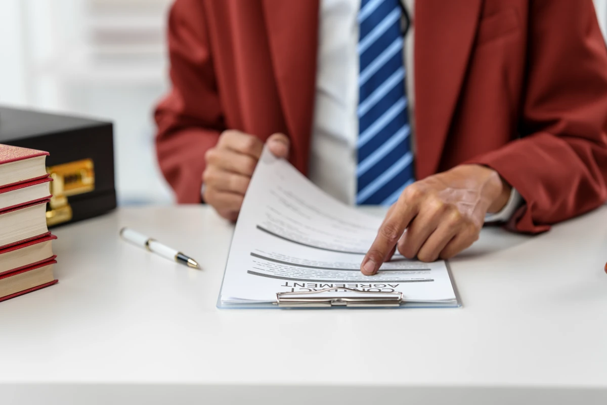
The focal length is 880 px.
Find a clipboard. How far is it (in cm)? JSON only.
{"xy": [340, 299], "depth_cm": 81.9}
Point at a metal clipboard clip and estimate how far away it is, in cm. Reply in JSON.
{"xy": [338, 299], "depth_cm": 81.9}
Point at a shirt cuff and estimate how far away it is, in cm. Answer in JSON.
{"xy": [506, 209], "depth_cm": 103.1}
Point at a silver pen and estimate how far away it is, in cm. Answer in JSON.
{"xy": [157, 247], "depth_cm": 95.4}
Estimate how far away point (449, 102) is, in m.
1.189
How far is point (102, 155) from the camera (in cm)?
106.2
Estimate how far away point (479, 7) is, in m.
1.162
